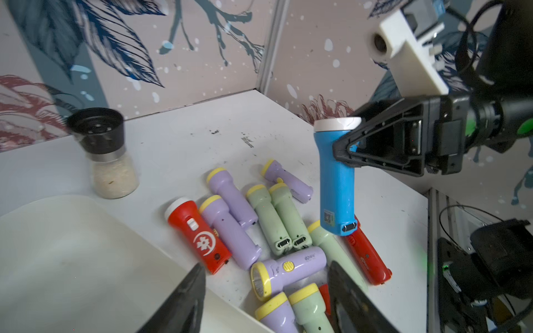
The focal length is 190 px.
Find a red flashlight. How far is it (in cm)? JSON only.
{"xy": [182, 215], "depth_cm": 28.6}
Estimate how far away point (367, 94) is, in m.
0.61
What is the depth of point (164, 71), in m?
0.51
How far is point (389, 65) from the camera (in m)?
0.20
